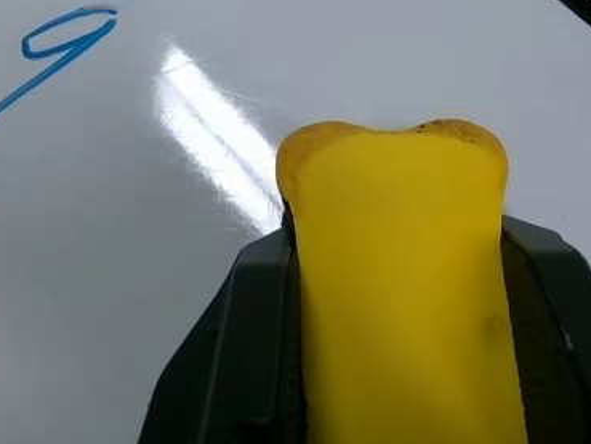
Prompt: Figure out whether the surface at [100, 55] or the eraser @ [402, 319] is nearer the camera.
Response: eraser @ [402, 319]

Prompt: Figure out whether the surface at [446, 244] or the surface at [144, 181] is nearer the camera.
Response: surface at [446, 244]

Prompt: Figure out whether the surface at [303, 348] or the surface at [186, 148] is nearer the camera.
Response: surface at [303, 348]

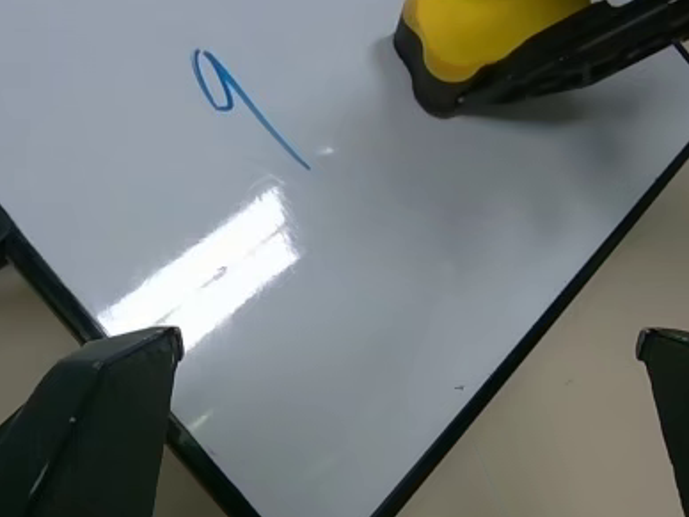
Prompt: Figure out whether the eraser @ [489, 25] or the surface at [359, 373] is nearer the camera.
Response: surface at [359, 373]

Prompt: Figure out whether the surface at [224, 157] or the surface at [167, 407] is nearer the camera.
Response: surface at [167, 407]

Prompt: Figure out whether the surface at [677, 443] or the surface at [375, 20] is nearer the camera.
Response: surface at [677, 443]

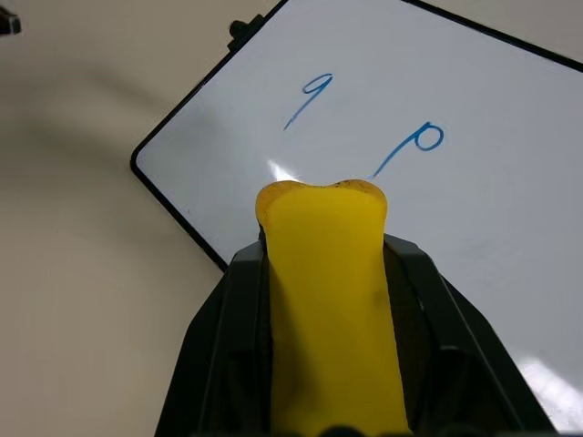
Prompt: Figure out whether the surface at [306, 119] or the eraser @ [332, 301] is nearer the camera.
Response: eraser @ [332, 301]

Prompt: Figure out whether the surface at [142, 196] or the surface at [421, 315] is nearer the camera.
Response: surface at [421, 315]

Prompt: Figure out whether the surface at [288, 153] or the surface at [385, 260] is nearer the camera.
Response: surface at [385, 260]

